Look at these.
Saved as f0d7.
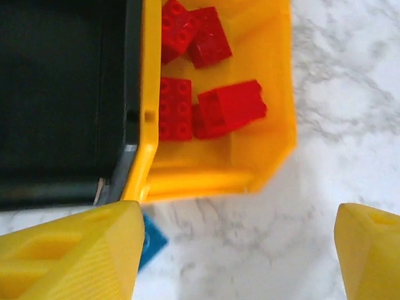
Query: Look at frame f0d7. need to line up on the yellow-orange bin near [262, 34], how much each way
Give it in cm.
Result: Right: 1.7 cm, then up: 0.4 cm
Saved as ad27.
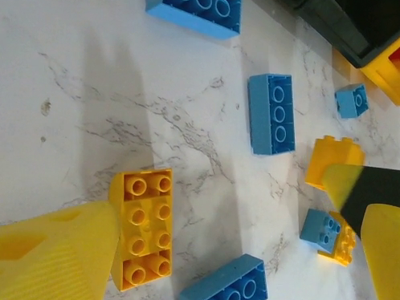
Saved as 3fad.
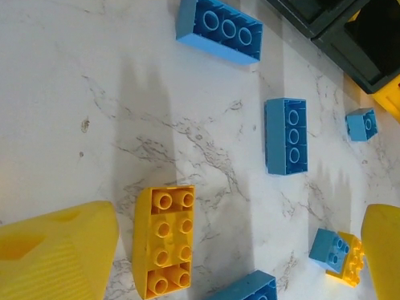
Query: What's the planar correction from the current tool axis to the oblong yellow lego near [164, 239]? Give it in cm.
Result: Left: 4.5 cm, then down: 7.9 cm
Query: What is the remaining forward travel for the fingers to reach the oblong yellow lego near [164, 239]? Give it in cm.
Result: 5.8 cm
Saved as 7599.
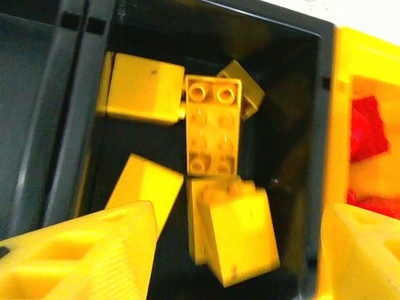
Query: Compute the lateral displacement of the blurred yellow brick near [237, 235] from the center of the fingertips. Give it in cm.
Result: Left: 0.1 cm
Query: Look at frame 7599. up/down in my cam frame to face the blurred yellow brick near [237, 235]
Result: Down
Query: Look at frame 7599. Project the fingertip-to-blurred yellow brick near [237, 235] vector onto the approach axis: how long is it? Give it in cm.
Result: 4.2 cm
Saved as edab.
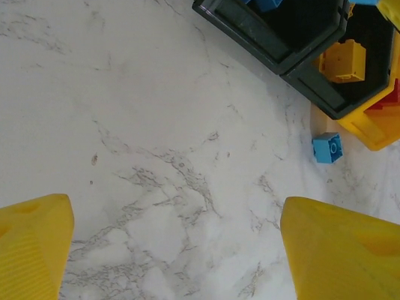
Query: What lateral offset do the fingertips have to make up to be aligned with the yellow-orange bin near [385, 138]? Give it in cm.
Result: Right: 28.9 cm
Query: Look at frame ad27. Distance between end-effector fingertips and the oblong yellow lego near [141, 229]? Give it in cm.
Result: 10.0 cm
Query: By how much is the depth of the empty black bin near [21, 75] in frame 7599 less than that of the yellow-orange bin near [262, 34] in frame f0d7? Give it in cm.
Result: 8.8 cm
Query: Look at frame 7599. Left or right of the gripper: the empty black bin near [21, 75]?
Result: Left
